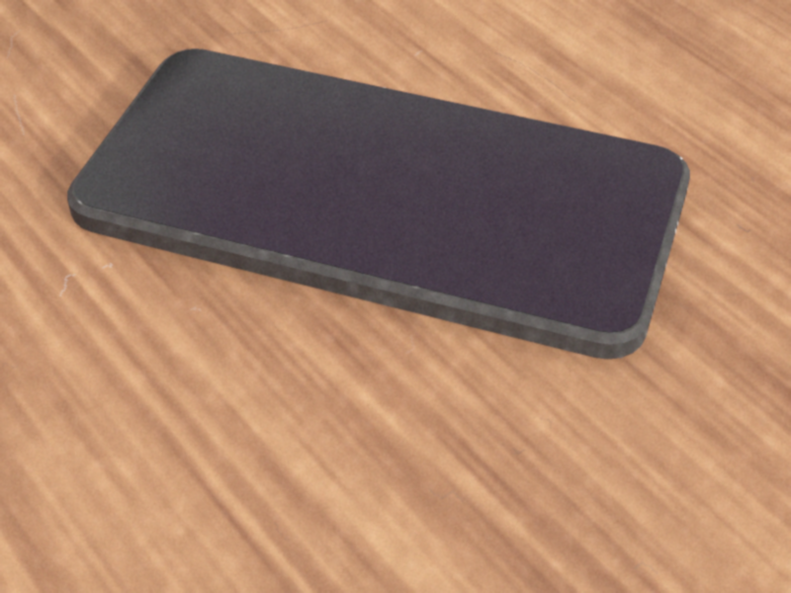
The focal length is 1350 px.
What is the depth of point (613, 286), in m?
0.30
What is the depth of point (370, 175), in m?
0.33
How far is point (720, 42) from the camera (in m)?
0.38
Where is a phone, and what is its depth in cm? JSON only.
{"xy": [392, 199], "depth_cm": 32.0}
